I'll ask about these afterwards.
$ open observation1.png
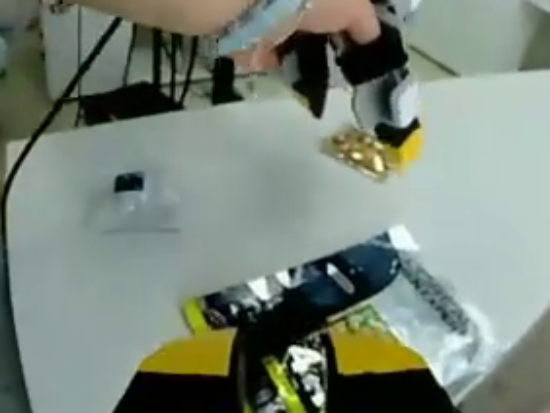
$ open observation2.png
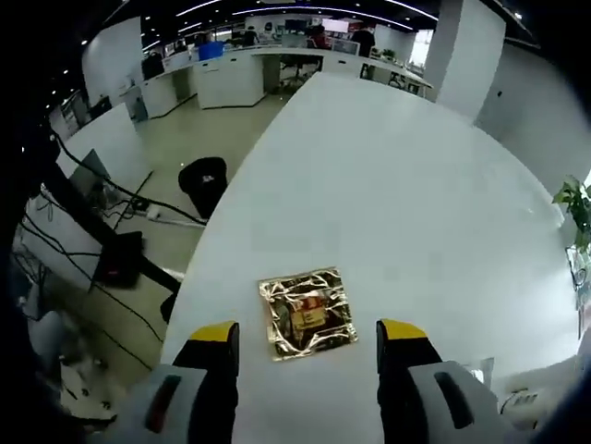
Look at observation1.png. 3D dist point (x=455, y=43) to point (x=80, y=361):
289.8 centimetres
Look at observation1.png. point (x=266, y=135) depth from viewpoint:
35.9 centimetres
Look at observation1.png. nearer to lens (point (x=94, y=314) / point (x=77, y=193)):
point (x=94, y=314)
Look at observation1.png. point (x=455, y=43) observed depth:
247.0 centimetres
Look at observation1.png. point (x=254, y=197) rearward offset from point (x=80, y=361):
11.3 centimetres
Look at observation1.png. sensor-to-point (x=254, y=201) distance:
29.4 centimetres
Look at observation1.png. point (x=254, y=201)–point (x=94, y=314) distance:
13.8 centimetres
